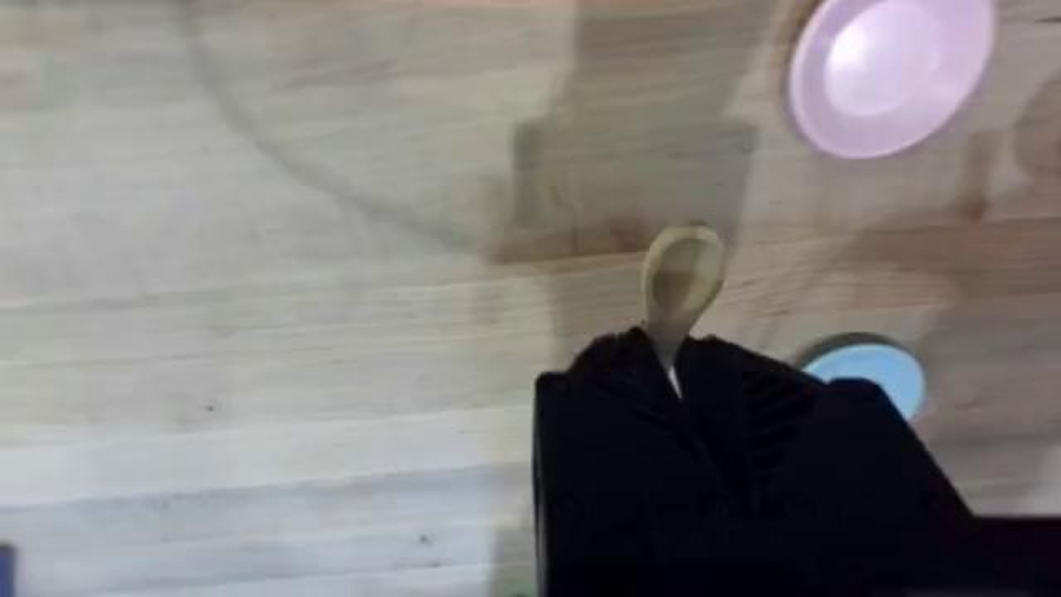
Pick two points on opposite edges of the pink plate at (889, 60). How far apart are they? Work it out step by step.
Real size ≈ 7.9 cm
Opposite edges: (789, 79), (977, 79)
Size in pixels = 977 - 789 = 188 px
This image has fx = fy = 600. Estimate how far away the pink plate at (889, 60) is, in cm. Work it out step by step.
Depth = focal length * real size / size in pixels = 600 * 7.9 / 188 = 25.2 cm
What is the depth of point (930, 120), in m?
0.261
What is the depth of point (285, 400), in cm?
34.6
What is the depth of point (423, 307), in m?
0.316
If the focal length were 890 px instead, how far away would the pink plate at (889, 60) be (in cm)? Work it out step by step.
Depth = focal length * real size / size in pixels = 890 * 7.9 / 188 = 37.4 cm
